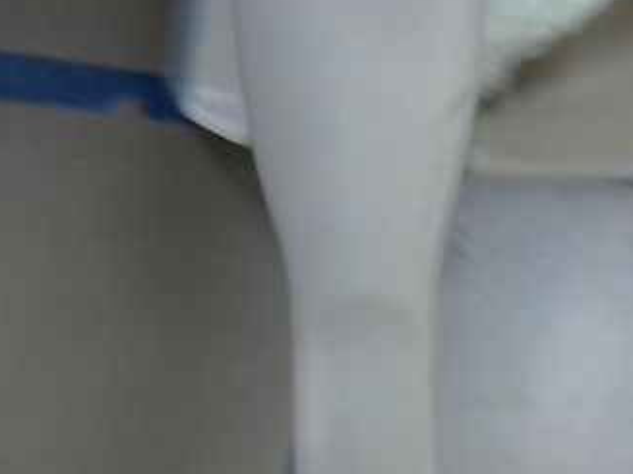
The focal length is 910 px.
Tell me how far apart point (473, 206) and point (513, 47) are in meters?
0.039

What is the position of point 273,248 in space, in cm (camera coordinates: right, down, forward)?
(-1.0, 0.3, 21.6)

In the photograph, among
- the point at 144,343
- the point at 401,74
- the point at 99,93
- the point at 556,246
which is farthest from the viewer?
the point at 556,246

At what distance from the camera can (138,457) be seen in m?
0.223

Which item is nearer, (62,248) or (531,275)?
(62,248)

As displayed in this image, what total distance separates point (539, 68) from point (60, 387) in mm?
137

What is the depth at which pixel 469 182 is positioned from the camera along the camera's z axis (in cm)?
22.6

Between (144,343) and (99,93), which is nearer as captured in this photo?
(99,93)

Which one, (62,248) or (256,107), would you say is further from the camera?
(62,248)

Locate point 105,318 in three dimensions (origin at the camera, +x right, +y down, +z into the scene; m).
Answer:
(-0.049, 0.019, 0.209)

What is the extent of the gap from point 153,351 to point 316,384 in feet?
0.279

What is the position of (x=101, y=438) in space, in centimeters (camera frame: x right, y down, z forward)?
(-5.3, 4.9, 21.9)

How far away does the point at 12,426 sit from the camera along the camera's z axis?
0.690 feet

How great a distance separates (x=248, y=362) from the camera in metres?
0.224

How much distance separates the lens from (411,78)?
0.479 feet

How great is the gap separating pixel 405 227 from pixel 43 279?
0.313ft

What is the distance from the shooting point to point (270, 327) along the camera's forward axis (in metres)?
0.223

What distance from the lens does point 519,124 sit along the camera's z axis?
225 millimetres

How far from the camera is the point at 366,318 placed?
14.0cm

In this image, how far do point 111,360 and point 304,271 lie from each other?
0.283 ft

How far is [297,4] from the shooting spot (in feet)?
0.483

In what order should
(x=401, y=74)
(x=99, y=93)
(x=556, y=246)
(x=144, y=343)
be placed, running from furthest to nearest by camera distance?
(x=556, y=246) → (x=144, y=343) → (x=99, y=93) → (x=401, y=74)

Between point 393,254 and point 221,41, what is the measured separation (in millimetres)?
78
